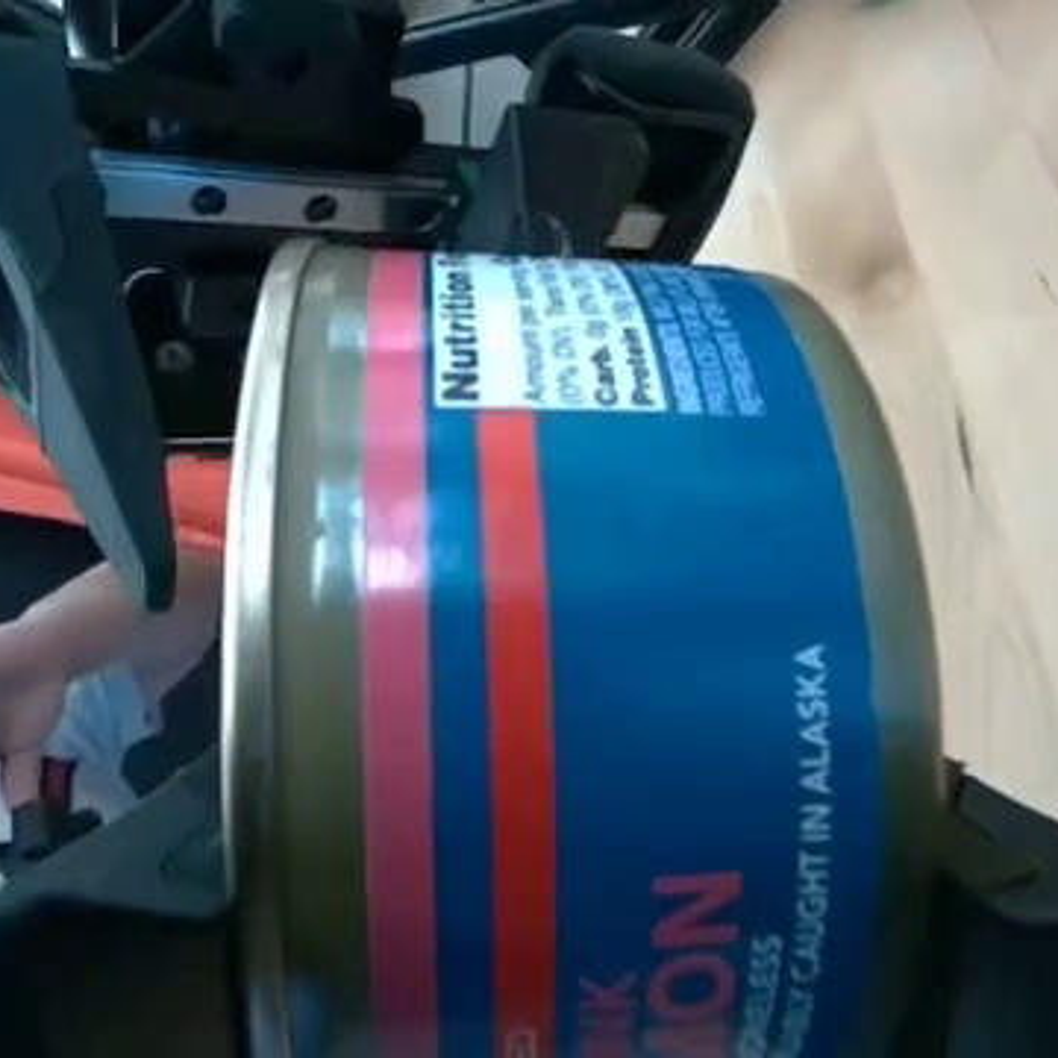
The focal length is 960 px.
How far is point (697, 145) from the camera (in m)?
0.16
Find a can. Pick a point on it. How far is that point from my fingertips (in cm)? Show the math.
Where the fingertips would meet: pixel (555, 693), depth ≈ 10.9 cm
Can: pixel (583, 780), depth ≈ 6.4 cm
Forward = object depth - fingertip depth = 6.4 - 10.9 = -4.5 cm
Right of the fingertips ≈ -0.2 cm
Down from the fingertips ≈ -0.2 cm
Total distance = √(forward² + right² + down²) = √((-4.5)² + (-0.2)² + (-0.2)²) = 4.5 cm
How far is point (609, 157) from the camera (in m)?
0.15
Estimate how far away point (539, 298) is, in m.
0.08
